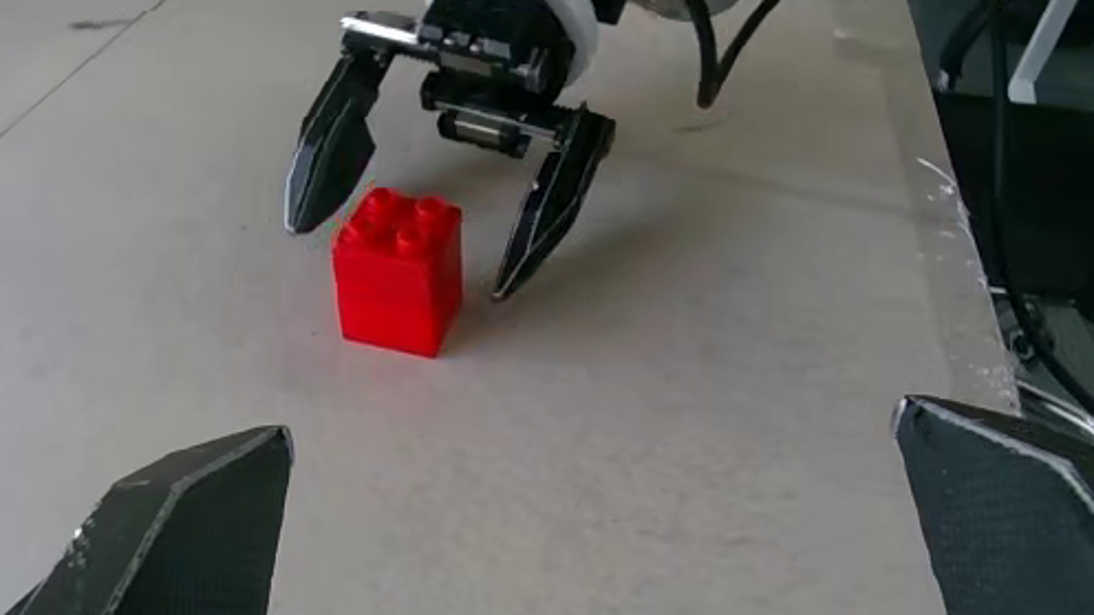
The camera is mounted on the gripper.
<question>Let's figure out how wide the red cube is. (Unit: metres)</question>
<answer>Around 0.042 m across.</answer>
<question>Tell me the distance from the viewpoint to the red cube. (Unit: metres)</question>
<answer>It's 0.259 m away.</answer>
